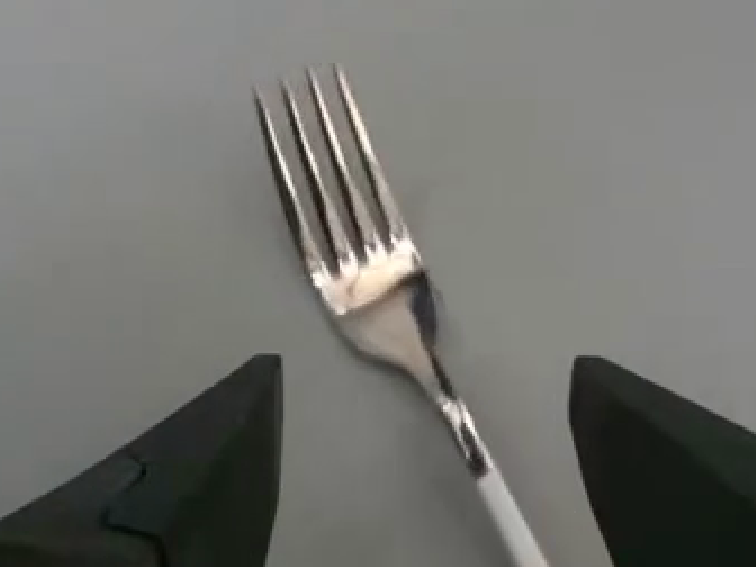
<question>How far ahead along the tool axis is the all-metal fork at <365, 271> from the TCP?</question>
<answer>0.026 metres</answer>
